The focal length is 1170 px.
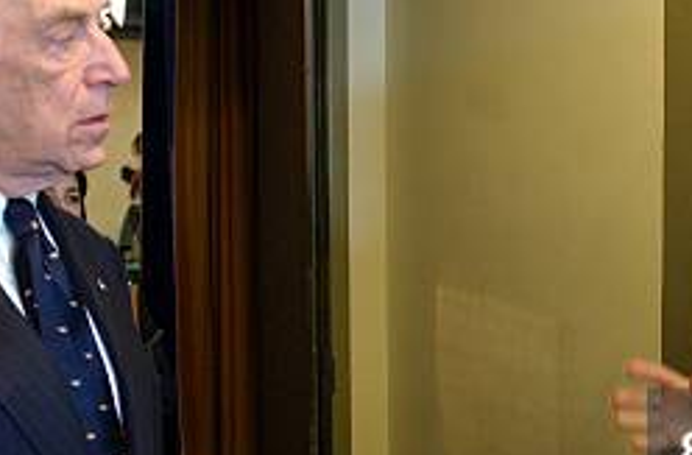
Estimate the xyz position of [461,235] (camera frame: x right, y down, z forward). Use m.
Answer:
(0.26, 0.02, 2.60)

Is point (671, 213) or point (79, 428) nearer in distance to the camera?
point (79, 428)

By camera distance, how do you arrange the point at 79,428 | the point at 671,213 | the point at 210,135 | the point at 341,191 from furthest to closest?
the point at 210,135 → the point at 341,191 → the point at 671,213 → the point at 79,428

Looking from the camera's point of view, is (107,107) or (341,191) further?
(341,191)

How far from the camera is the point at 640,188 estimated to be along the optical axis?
205 cm

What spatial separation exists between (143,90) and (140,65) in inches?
3.5

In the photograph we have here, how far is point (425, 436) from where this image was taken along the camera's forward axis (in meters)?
2.76

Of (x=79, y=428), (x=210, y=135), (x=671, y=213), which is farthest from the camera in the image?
(x=210, y=135)

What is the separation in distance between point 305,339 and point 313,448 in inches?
10.7

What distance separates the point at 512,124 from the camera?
7.94 feet

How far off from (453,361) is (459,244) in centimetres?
27

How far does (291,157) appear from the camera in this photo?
9.86 ft

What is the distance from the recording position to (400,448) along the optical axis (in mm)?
2873

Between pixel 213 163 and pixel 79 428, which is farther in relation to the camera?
pixel 213 163

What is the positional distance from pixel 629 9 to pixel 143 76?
186 centimetres

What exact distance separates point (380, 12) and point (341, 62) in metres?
0.17

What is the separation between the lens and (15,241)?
1.26 metres

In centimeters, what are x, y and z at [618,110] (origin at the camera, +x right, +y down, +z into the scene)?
(49, -21, 210)

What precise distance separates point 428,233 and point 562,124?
0.57 metres

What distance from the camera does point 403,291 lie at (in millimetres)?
2837

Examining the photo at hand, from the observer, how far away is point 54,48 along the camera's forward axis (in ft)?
4.08

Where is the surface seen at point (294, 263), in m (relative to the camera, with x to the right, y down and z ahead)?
(-0.13, 0.09, 3.03)

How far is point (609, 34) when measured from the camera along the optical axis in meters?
2.11
